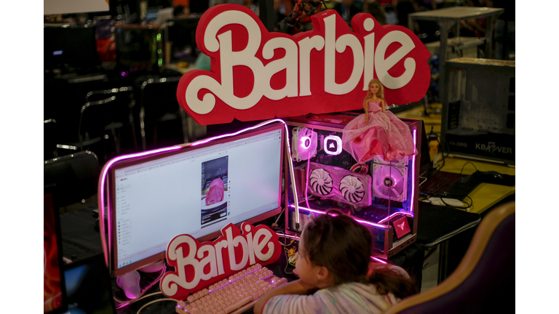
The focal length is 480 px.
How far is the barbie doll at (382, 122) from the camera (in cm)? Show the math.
Endpoints: (371, 79), (371, 160)
Physical size: about 25.1 cm
Apparent size = 160 - 79 = 81 px
Depth = focal length * physical size / apparent size = 480 * 25.1 / 81 = 148.7 cm
